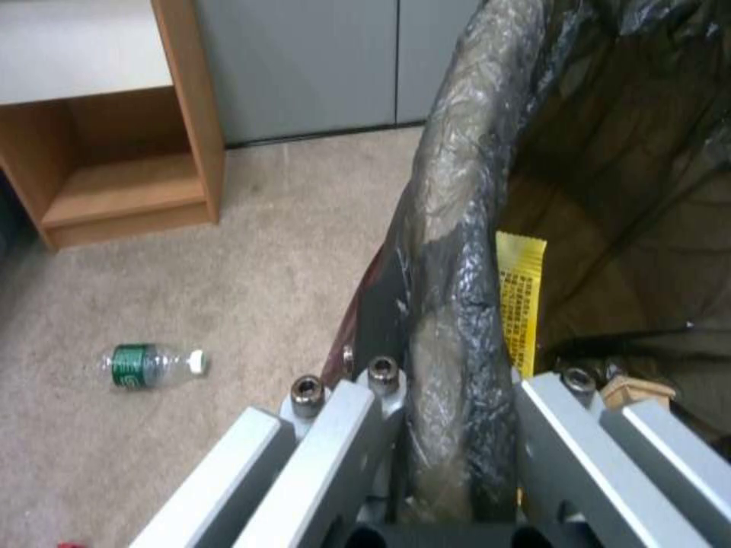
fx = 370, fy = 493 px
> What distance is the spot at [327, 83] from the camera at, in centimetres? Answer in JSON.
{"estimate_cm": 111.0}
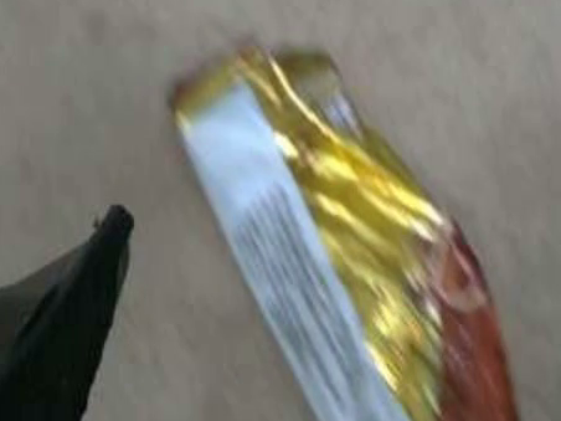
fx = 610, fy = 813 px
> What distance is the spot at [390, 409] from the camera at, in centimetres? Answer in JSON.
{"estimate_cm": 17.3}
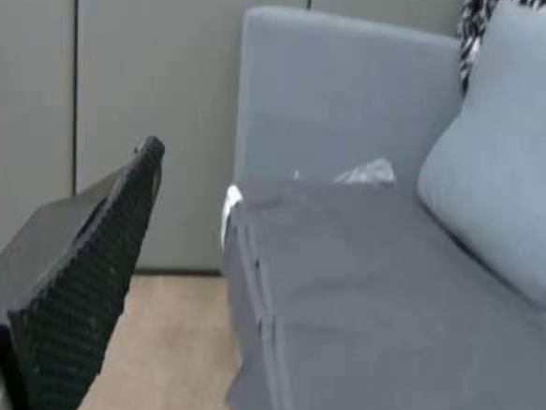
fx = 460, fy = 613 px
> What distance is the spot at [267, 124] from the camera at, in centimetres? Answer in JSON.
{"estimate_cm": 101.1}
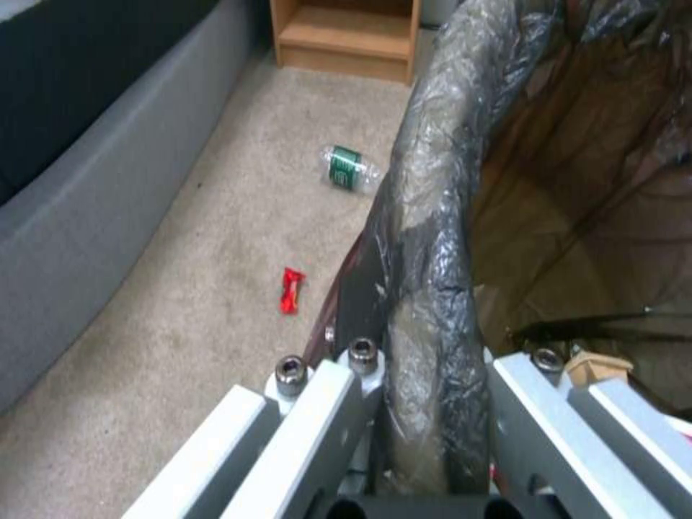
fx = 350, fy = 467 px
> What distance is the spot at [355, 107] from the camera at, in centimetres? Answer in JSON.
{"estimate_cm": 90.4}
